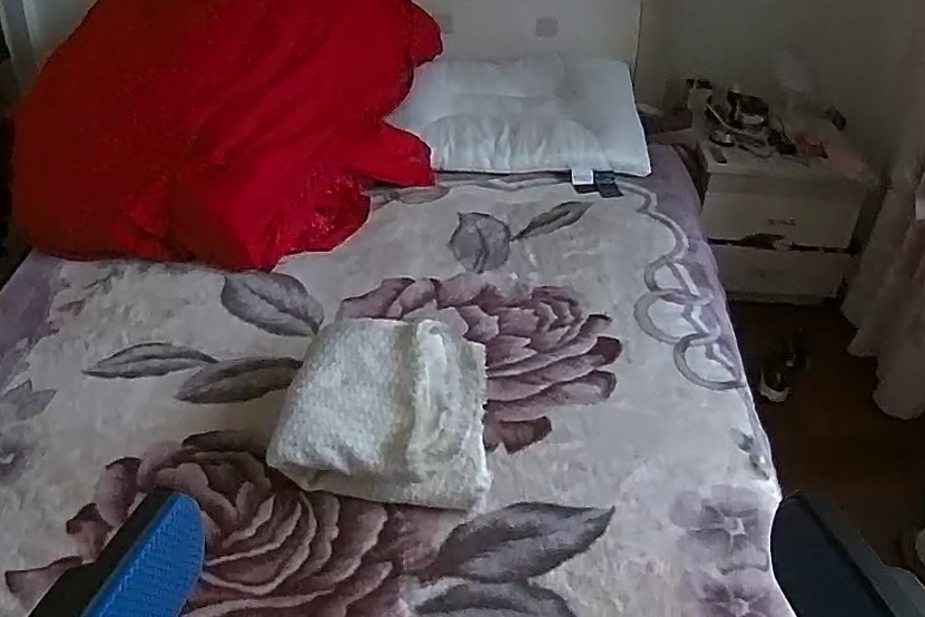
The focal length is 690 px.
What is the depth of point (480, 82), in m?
1.657
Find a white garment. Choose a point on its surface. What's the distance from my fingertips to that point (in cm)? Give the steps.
Where the fingertips would meet: at (492, 489), depth ≈ 12.9 cm
White garment: at (382, 417), depth ≈ 86.5 cm
Forward = object depth − fingertip depth = 86.5 − 12.9 = 73.6 cm
Right of the fingertips ≈ -13.6 cm
Down from the fingertips ≈ 11.3 cm
Straight-line distance = √(forward² + right² + down²) = √(73.6² + (-13.6)² + 11.3²) = 75.7 cm
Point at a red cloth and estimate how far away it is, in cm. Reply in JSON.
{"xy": [209, 115], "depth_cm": 127.9}
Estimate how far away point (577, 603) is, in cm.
76.4
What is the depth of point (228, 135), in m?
1.255
